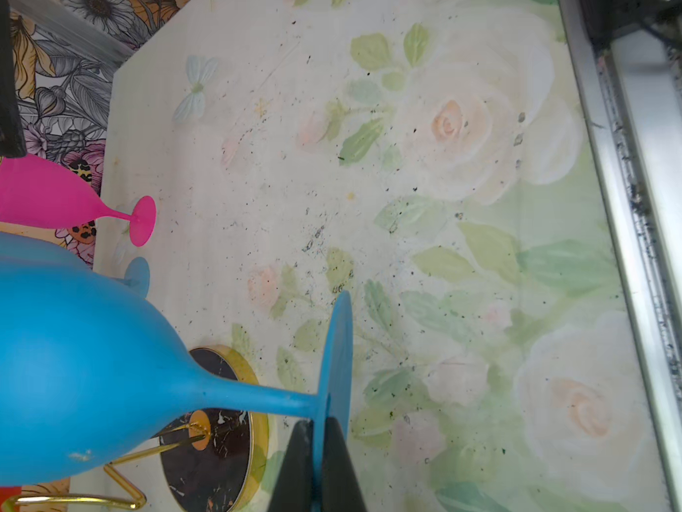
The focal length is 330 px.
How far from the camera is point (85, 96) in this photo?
63.4 centimetres

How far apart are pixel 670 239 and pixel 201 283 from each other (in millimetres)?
409

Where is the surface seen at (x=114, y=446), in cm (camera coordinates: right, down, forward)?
(-6.1, 4.7, 8.5)

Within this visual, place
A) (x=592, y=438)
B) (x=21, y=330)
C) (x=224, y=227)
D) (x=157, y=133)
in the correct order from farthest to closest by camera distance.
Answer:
1. (x=157, y=133)
2. (x=224, y=227)
3. (x=592, y=438)
4. (x=21, y=330)

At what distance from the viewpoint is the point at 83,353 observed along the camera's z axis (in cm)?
8.0

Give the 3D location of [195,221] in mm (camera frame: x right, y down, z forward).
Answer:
(-194, -43, 424)

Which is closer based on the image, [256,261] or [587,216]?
[587,216]

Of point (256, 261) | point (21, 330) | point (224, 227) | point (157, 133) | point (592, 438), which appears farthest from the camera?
point (157, 133)

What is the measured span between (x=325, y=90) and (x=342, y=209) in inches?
4.87

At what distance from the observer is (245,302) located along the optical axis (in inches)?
13.97

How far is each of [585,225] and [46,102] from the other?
0.821m

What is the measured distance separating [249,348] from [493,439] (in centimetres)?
22.8

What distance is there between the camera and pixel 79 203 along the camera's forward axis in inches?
15.77

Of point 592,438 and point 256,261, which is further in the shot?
point 256,261

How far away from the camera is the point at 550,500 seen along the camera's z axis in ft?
0.672

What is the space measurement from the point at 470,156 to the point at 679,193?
0.372 ft

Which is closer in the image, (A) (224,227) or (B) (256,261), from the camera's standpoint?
(B) (256,261)

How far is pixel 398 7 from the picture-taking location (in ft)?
1.009

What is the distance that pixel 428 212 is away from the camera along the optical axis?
266 mm

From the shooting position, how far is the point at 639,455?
190 mm

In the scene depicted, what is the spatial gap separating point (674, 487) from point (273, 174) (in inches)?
14.11

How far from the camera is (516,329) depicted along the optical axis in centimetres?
22.5

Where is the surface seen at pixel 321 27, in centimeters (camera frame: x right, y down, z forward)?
(-2.3, -23.0, 35.4)
